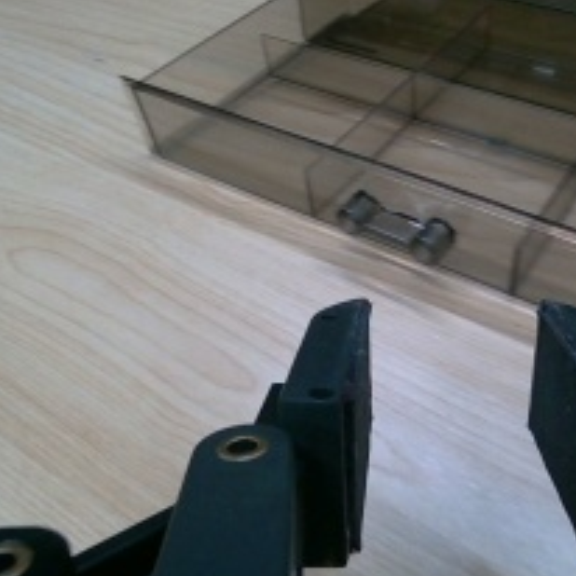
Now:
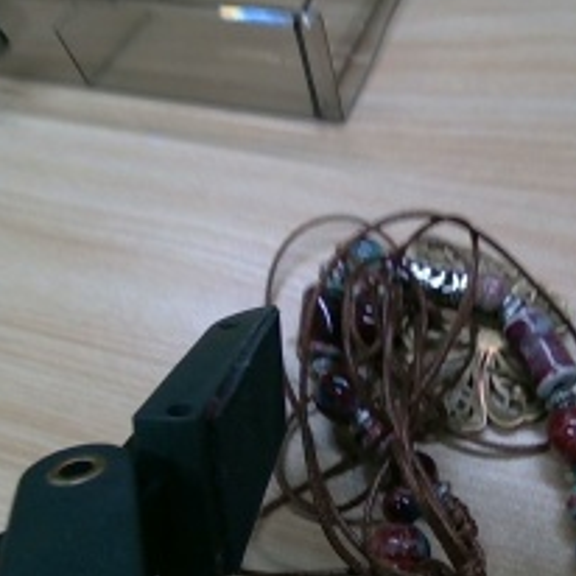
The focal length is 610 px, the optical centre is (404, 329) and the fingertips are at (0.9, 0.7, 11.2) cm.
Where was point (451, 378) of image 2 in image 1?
out of view
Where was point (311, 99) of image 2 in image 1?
out of view
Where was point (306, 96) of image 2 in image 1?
out of view
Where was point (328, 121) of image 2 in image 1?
out of view
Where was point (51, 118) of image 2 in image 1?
[475, 321]
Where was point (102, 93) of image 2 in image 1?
[523, 304]
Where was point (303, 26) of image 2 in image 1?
out of view
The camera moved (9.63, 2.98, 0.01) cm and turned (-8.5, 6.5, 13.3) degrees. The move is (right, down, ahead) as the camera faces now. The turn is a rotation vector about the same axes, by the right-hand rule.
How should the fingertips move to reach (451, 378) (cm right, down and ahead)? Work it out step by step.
In image 1: out of view, so can't triangulate
Depth ≈ 11.8 cm
Right of the camera = (x - centre x) * depth / focal length = (451 - 404) * 11.8 / 610 = 0.9 cm
Down from the camera = (y - centre y) * depth / focal length = (378 - 329) * 11.8 / 610 = 0.9 cm
Offset = (right, down, depth) - fingertips = (0.9, 0.9, 11.8) - (0.9, 0.7, 11.2) = (0.0, 0.2, 0.6) cm
Between the fingers? yes
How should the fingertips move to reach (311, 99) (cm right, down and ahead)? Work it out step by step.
In image 1: out of view, so can't triangulate
Depth ≈ 15.5 cm
Right of the camera = (x - centre x) * depth / focal length = (311 - 404) * 15.5 / 610 = -2.4 cm
Down from the camera = (y - centre y) * depth / focal length = (99 - 329) * 15.5 / 610 = -5.8 cm
Offset = (right, down, depth) - fingertips = (-2.4, -5.8, 15.5) - (0.9, 0.7, 11.2) = (-3.3, -6.5, 4.3) cm
Between the fingers? no
